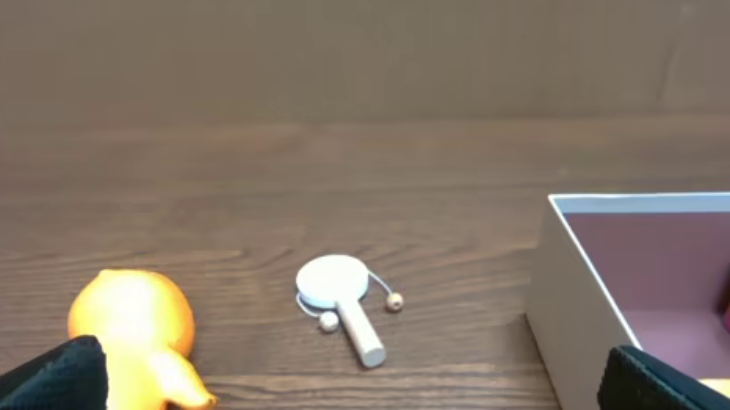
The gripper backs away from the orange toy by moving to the right.
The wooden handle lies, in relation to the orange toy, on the right side of it in the image.
